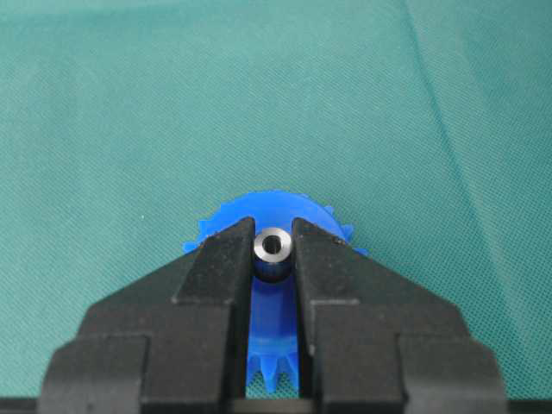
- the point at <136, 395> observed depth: 3.1 inches
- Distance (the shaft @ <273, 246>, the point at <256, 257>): 0.4 inches
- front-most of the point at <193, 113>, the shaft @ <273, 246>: The shaft @ <273, 246>
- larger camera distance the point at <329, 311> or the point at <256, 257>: The point at <256, 257>
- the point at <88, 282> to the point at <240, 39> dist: 5.2 inches
